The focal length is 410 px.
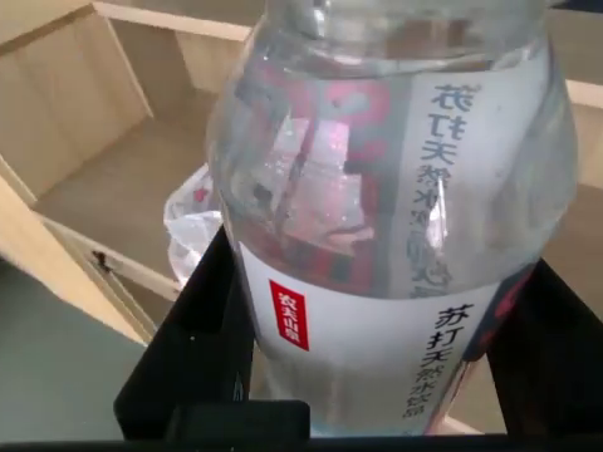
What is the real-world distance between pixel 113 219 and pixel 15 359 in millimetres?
1013

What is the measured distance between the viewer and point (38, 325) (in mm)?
1506

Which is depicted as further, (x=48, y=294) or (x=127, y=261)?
(x=48, y=294)

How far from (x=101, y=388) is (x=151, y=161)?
0.842 metres

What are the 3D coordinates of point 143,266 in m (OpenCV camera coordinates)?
(-0.264, 0.069, 0.703)

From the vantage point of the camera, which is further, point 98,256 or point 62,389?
point 62,389

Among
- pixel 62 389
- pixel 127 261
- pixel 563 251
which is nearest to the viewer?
pixel 563 251

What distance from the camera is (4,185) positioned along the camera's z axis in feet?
2.650

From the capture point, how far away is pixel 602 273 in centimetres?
57.8

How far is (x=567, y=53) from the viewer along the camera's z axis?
0.455 m

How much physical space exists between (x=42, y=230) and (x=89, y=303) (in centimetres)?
37.6

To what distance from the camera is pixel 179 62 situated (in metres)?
0.977

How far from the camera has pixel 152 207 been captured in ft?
2.595

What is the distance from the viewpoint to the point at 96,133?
2.936 ft

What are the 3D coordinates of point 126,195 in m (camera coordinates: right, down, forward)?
(-0.344, -0.061, 0.824)

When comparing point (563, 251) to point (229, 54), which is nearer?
point (563, 251)

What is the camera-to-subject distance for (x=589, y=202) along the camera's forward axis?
64.7 centimetres

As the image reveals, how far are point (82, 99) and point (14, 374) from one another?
1.070 m

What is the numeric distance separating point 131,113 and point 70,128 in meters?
0.140

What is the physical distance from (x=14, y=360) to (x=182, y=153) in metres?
1.105

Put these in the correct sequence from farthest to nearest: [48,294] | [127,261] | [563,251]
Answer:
[48,294]
[127,261]
[563,251]

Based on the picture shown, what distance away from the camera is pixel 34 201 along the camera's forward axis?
0.845 metres

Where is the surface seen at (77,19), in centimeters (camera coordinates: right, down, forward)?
(-41.8, -38.7, 78.2)
